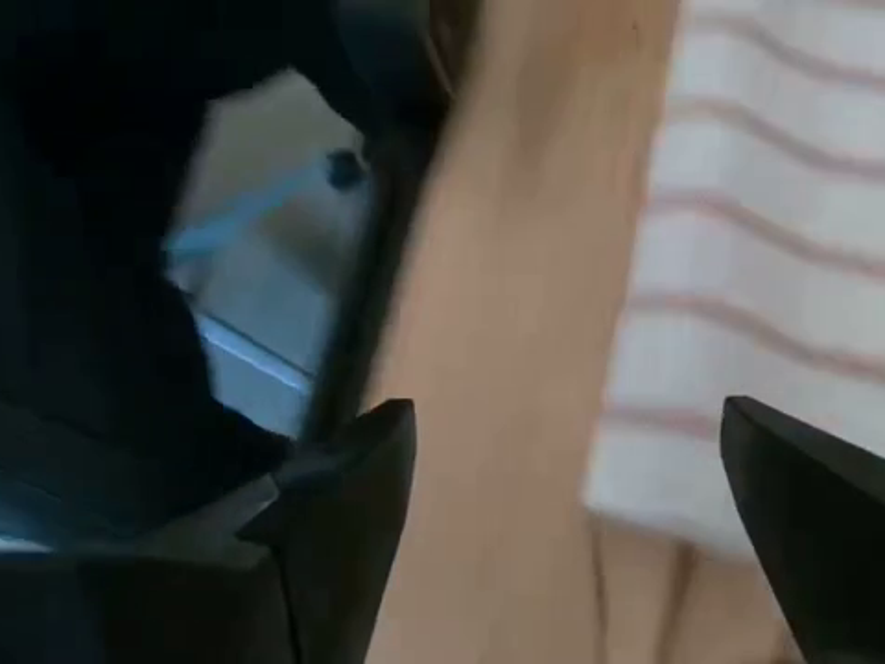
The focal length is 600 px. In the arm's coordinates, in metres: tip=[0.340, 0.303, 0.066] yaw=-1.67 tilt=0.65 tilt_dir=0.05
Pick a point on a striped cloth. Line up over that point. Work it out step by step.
Striped cloth: at (869, 283)
Where the gripper would land: (579, 462)
Gap right in the picture ≈ 0.091 m
Gap up in the picture ≈ 0.054 m
Picture right, in the arm's axes = (cos(yaw), sin(yaw)) = (cos(-1.67), sin(-1.67)) = (-0.099, -0.995)
Picture up, in the arm's axes = (-sin(yaw), cos(yaw)) = (0.995, -0.099)
Move = gap right × picture right + gap up × picture up = 0.091 × (-0.099, -0.995) + 0.054 × (0.995, -0.099) = (0.045, -0.096) m
Goal = tip + move = (0.340, 0.303) + (0.045, -0.096) = (0.385, 0.207) m
Length of the move = √(0.045² + (-0.096)²) = 0.106 m
Already lined up (within 0.02 m)? 0.106 ≥ 0.02, so no
